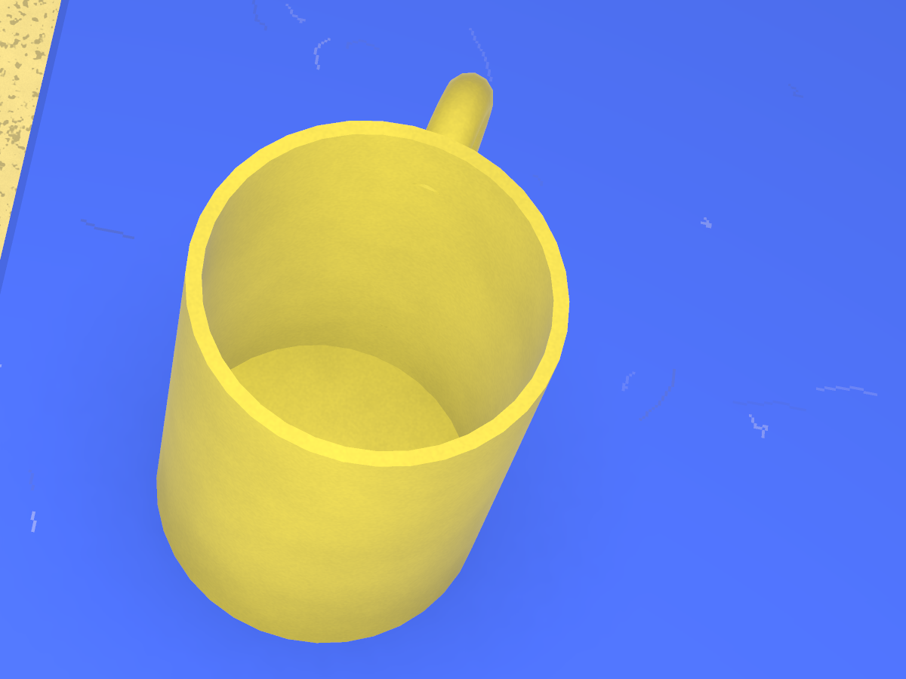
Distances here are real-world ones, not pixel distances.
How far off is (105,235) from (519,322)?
0.12 meters

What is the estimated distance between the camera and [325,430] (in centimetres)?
55.1

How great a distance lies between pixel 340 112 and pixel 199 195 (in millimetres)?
41

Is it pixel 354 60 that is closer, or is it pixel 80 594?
pixel 80 594

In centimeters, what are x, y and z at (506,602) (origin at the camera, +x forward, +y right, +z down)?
(54.5, 1.2, 5.7)

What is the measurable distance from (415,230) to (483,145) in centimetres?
9.1

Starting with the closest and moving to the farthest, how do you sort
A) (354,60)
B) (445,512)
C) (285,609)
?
(445,512) → (285,609) → (354,60)

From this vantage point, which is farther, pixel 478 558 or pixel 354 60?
pixel 354 60

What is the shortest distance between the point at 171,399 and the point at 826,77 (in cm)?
20.6

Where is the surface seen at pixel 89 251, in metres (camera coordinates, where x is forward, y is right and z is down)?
(0.565, -0.082, -0.020)

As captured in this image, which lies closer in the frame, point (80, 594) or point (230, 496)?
point (230, 496)

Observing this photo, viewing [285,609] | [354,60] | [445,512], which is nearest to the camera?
[445,512]

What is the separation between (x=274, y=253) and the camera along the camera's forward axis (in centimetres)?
51.1

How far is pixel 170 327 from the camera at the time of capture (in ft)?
1.84

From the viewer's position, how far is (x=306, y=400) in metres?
0.55

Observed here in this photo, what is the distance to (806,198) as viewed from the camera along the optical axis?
0.60 m

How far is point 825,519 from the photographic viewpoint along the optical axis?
0.57 metres

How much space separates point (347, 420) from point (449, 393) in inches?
0.92

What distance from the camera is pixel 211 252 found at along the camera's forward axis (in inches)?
18.71

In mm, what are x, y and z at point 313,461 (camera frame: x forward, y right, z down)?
(449, -25, 22)

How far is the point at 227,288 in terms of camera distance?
0.51m

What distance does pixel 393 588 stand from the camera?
51.0 cm

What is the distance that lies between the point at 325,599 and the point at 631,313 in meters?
0.11
